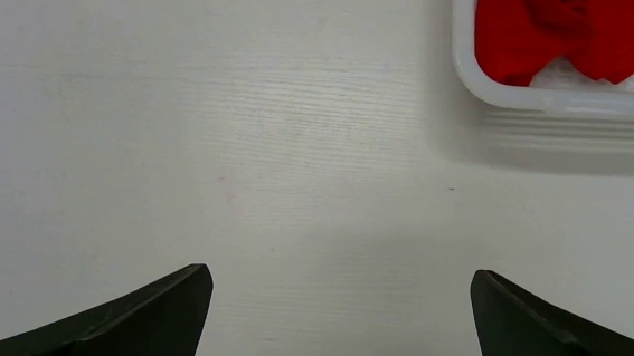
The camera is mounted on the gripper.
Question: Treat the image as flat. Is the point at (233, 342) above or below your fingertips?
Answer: below

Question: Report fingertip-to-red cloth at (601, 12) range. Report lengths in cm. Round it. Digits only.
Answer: 36

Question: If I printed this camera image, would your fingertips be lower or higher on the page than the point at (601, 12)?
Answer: lower

